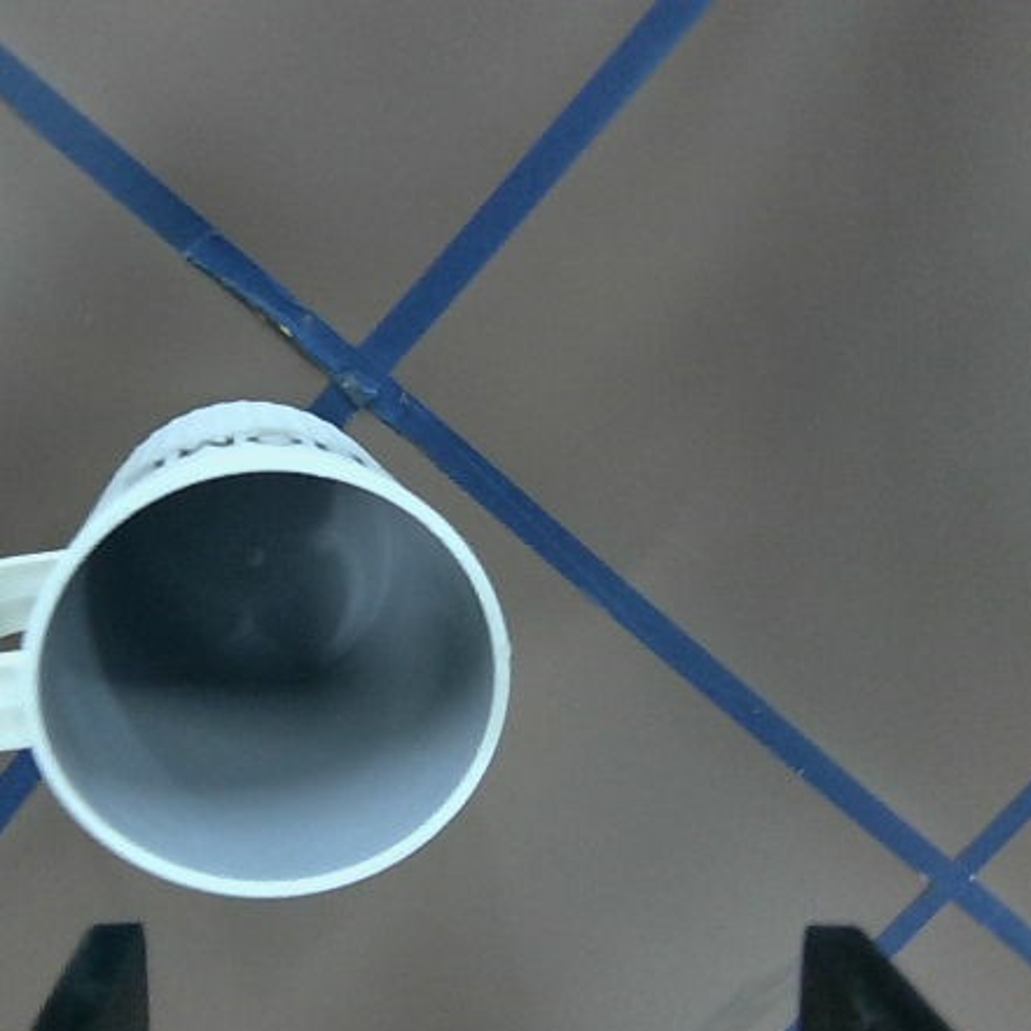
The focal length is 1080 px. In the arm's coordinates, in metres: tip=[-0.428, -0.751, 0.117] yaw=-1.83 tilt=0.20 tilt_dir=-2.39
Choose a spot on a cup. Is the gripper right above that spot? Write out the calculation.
Cup: at (251, 683)
Where the gripper would land: (408, 823)
Offset right in the picture ~ -0.026 m
Offset up in the picture ~ 0.001 m
Picture right, in the arm's axes = (cos(yaw), sin(yaw)) = (cos(-1.83), sin(-1.83)) = (-0.256, -0.967)
Picture up, in the arm's axes = (-sin(yaw), cos(yaw)) = (0.967, -0.256)
Move = offset right * picture right + offset up * picture up = -0.026 * (-0.256, -0.967) + 0.001 * (0.967, -0.256) = (0.008, 0.025) m
Target = tip + move = (-0.428, -0.751) + (0.008, 0.025) = (-0.420, -0.726) m
Distance to move = sqrt(0.008**2 + 0.025**2) = 0.026 m
Lined up (within 0.02 m)? 0.026 >= 0.02, so no
